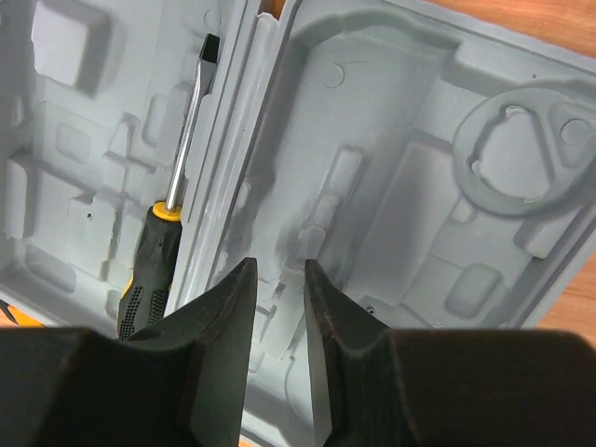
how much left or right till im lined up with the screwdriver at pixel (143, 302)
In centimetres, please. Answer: Left by 6.4 cm
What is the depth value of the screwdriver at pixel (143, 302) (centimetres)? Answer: 16.8 cm
